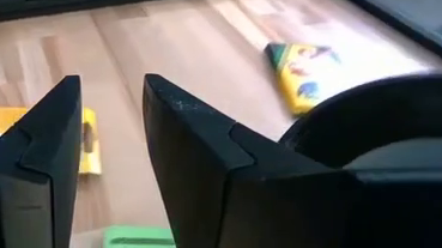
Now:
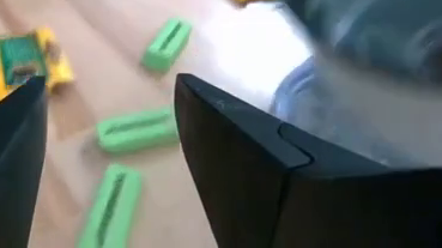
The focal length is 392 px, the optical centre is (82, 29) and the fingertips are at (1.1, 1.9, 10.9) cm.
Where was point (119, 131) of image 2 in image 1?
[126, 243]
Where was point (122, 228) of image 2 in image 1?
out of view
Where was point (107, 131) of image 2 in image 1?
[115, 240]
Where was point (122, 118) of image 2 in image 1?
[133, 230]
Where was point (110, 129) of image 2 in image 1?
[119, 240]
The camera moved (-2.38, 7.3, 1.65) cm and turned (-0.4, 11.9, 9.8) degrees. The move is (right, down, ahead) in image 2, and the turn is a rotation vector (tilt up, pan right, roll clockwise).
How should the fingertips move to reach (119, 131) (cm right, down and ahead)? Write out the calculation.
In image 1: (126, 243)
Lens distortion: small
With the camera's turn undone = (126, 243) rotated by (0.4, -11.9, -9.8) degrees = (80, 234)
Parallax in y = 234 - 131 = 103 px
Pixels from centre = 234 - 29 = 205 px
Depth = (focal length · move down - pixels from centre · move ahead) / parallax = (392 · 7.3 - 205 · 1.65) / 103 = (2861.6 - 338.25) / 103 = 2523.35 / 103 = 24.5 cm
Right of the camera = (x - centre x) · depth / focal length = (119 - 82) · 24.5 / 392 = 2.3 cm
Down from the camera = (y - centre y) · depth / focal length = (131 - 29) · 24.5 / 392 = 6.4 cm
Offset = (right, down, depth) - fingertips = (2.3, 6.4, 24.5) - (1.1, 1.9, 10.9) = (1.2, 4.5, 13.6) cm
Between the fingers? no
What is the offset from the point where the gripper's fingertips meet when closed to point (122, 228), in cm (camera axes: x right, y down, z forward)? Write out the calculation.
In image 1: out of view, so can't triangulate
Depth ≈ 19.4 cm
Right of the camera ≈ 2.0 cm
Down from the camera ≈ 10.0 cm
Offset = (right, down, depth) - fingertips = (2.0, 10.0, 19.4) - (1.1, 1.9, 10.9) = (0.9, 8.1, 8.5) cm
Between the fingers? no
